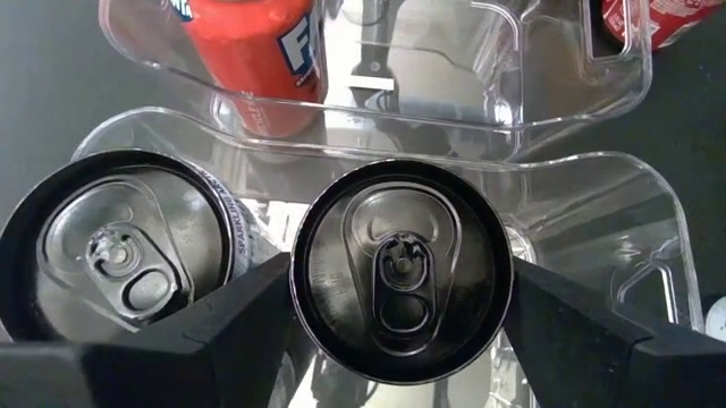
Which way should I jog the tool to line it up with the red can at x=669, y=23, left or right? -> Right
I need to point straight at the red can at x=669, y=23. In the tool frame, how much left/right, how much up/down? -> Right by 0.218 m / up by 0.093 m
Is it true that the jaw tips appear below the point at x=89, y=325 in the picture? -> No
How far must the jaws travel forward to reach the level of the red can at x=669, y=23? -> Roughly 0.210 m
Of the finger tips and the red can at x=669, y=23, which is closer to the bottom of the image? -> The finger tips
